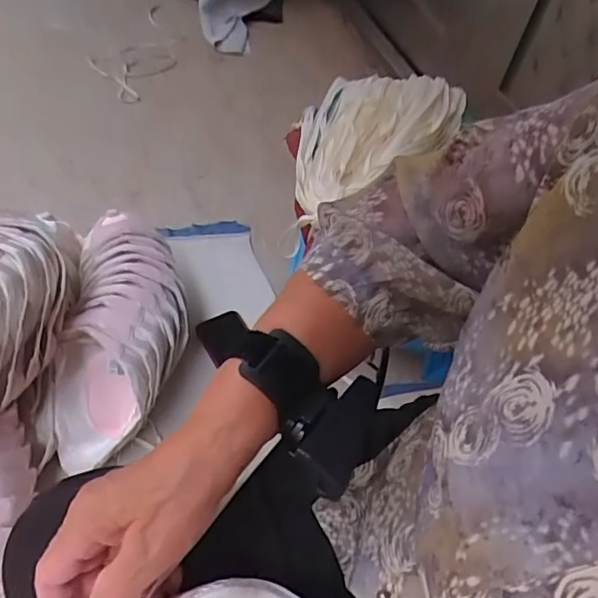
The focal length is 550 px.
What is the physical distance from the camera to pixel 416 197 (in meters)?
0.316

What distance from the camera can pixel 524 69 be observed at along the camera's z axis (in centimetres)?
107.1

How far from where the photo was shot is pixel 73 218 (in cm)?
120.2

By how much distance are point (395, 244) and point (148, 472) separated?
18.0 cm

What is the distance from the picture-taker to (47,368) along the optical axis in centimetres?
75.3

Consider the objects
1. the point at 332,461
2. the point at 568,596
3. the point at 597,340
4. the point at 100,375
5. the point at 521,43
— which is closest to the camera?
the point at 568,596

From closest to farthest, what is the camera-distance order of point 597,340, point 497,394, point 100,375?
point 597,340 → point 497,394 → point 100,375

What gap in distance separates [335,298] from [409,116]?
0.523 m

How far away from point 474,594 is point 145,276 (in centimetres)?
71.3

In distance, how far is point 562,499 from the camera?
20.8 cm

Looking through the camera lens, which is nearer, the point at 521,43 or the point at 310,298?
the point at 310,298

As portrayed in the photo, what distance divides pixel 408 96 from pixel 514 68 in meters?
0.457

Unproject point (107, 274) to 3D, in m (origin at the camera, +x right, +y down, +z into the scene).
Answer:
(-0.290, -0.037, 0.833)

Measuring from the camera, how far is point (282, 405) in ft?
0.992

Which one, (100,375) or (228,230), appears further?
(228,230)

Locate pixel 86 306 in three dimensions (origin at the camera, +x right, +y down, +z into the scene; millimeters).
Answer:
(-305, 11, 790)

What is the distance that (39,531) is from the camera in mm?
370

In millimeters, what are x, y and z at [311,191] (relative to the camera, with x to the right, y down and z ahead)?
(16, -137, 702)

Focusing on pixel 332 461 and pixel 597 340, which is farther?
pixel 332 461

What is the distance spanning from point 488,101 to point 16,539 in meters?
1.106

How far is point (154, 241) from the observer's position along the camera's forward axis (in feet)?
3.016

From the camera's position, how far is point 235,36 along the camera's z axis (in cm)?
162.5

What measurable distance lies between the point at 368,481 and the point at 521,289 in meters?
0.192
